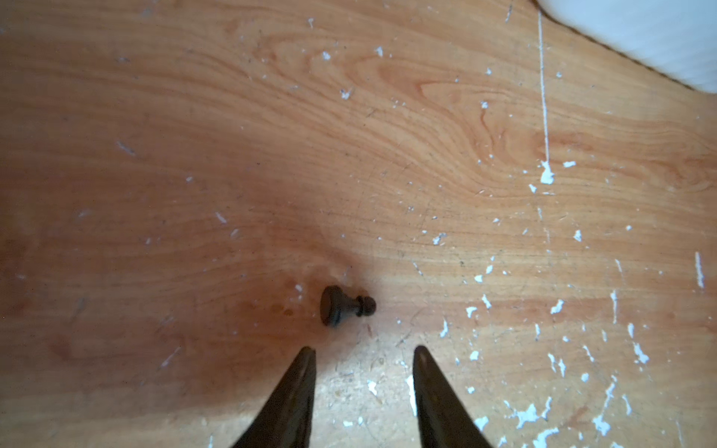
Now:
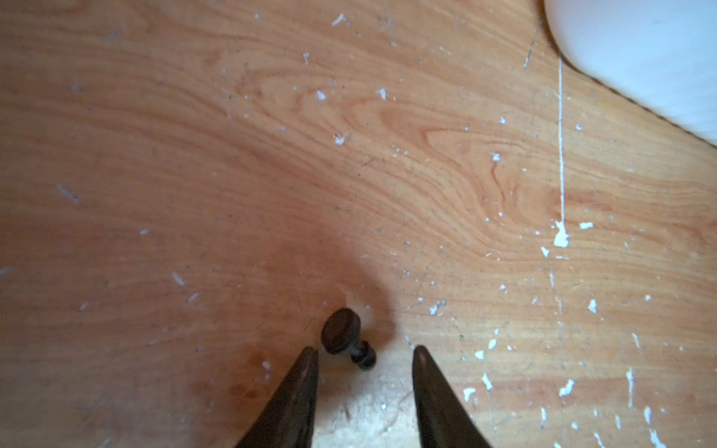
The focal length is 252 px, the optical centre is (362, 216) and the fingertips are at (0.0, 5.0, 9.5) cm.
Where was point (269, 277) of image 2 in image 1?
[295, 214]
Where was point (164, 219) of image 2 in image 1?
[204, 168]
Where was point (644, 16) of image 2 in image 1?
out of view
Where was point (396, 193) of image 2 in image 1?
[397, 140]
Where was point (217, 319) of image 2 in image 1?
[255, 250]
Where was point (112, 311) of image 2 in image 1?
[171, 245]
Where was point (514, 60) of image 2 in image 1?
[496, 15]
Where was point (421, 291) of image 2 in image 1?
[424, 225]
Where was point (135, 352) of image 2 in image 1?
[193, 278]
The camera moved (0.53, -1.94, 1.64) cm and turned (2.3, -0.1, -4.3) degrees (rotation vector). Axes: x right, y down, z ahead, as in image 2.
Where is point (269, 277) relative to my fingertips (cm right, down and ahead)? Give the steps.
Same point in image 1: (295, 214)
Lens distortion: small
With the camera's turn undone = (295, 214) rotated by (-2.3, 0.1, 4.3) degrees = (295, 219)
Shift in y = 219 - 277 = -58 px
Pixels from centre = 219 - 216 = 3 px
Depth = (focal length × move down - pixels from centre × move ahead) / shift = (252 × (-1.94) - 3 × 1.64) / (-58) = (-488.88 - 4.92) / (-58) = -493.8 / (-58) = 8.5 cm
Right of the camera ≈ -3.2 cm
Down from the camera ≈ 1.9 cm
Offset = (right, down, depth) - fingertips = (-3.2, 1.9, 8.5) - (0.0, 5.0, 9.5) = (-3.2, -3.1, -1.0) cm
Would closing now pinch that exact spot? no
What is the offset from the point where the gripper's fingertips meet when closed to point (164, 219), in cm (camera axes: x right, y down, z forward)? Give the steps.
Same point in image 1: (204, 168)
Lens distortion: small
With the camera's turn undone = (204, 168) rotated by (-2.3, 0.1, 4.3) degrees = (209, 167)
Shift in y = 167 - 219 = -52 px
Pixels from centre = 167 - 216 = -49 px
Depth = (focal length × move down - pixels from centre × move ahead) / shift = (252 × (-1.94) - (-49) × 1.64) / (-52) = (-488.88 - (-80.36)) / (-52) = -408.52 / (-52) = 7.9 cm
Right of the camera = (x - centre x) × depth / focal length = (164 - 362) × 7.9 / 252 = -6.2 cm
Down from the camera = (y - centre y) × depth / focal length = (219 - 216) × 7.9 / 252 = 0.1 cm
Offset = (right, down, depth) - fingertips = (-6.2, 0.1, 7.9) - (0.0, 5.0, 9.5) = (-6.2, -4.9, -1.6) cm
Would closing now pinch that exact spot? no
